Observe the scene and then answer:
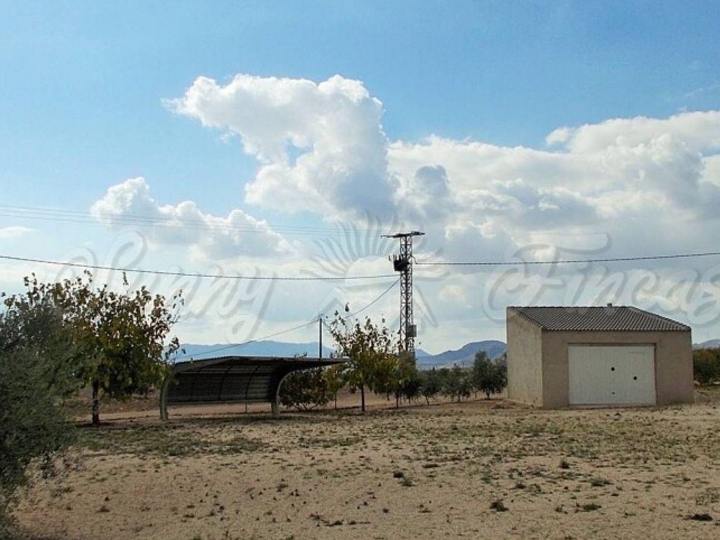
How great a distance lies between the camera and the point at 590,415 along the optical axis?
27069 mm

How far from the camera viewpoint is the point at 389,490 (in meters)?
11.9

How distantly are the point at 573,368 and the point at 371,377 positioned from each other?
308 inches

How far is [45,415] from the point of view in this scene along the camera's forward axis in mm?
9127

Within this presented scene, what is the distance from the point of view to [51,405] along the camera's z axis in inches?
365

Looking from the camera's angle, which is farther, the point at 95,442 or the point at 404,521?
the point at 95,442

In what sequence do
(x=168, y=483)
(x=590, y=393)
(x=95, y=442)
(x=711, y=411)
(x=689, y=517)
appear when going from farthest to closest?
(x=590, y=393)
(x=711, y=411)
(x=95, y=442)
(x=168, y=483)
(x=689, y=517)

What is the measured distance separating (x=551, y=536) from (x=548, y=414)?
20.2 metres

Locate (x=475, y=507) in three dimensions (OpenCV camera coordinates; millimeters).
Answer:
(1383, 2831, 10412)

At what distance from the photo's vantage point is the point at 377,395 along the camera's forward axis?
38.9 m

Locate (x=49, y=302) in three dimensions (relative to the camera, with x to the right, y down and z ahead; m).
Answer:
(-8.16, 0.87, 23.49)

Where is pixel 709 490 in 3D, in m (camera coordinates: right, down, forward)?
(4.52, 2.85, 11.20)

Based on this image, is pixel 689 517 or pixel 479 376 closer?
pixel 689 517

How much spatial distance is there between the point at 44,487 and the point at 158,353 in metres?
15.3

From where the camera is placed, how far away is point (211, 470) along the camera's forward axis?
46.3 feet

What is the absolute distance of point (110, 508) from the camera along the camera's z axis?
11094mm

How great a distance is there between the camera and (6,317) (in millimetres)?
19340

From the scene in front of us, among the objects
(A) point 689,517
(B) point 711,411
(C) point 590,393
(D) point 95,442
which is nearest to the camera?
(A) point 689,517

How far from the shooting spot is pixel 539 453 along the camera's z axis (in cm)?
1577

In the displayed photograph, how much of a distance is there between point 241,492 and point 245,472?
190 centimetres

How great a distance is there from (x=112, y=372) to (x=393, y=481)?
17.0 metres

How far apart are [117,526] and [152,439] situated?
10.4 meters

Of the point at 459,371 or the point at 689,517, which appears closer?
the point at 689,517
